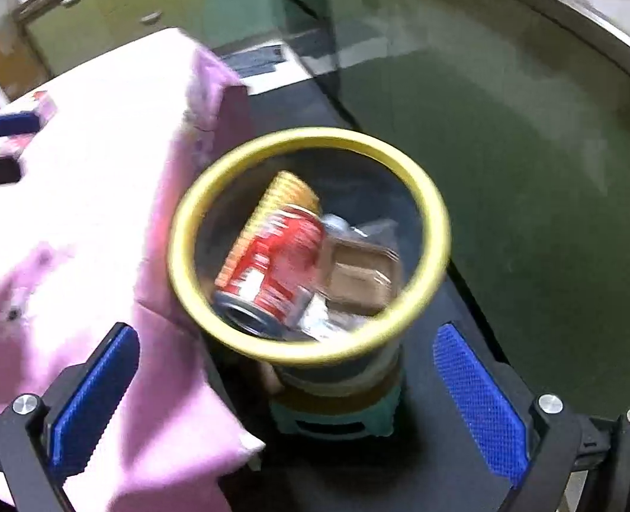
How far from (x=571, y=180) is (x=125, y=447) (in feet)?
1.793

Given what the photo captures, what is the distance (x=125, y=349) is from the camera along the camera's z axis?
9.7cm

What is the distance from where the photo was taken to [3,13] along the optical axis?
0.952 metres

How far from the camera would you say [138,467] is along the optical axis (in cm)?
18.3

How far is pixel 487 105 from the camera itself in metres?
0.508

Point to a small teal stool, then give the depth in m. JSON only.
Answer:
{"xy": [333, 422], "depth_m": 0.586}

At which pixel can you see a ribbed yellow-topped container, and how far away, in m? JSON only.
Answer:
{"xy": [288, 186], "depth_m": 0.379}

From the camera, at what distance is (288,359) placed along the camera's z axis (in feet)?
0.790

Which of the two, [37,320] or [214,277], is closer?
[37,320]

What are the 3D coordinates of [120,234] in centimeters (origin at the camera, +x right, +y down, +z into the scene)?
(-15.3, -1.5, 25.8)

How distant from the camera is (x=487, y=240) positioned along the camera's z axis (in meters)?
0.690

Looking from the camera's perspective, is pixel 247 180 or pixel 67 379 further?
pixel 247 180

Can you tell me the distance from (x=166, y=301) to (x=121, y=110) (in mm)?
247

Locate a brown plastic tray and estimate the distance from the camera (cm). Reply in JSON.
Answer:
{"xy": [359, 274], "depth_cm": 32.6}

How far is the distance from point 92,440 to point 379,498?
33.21 inches

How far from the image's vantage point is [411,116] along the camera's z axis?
2.643 feet

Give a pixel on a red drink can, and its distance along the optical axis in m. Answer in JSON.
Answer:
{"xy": [279, 251], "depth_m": 0.318}

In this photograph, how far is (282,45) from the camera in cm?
181.3

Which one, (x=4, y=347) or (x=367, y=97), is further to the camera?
(x=367, y=97)

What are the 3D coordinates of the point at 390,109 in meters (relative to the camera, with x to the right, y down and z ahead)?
(0.207, -0.385, 0.904)

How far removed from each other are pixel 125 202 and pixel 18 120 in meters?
0.118
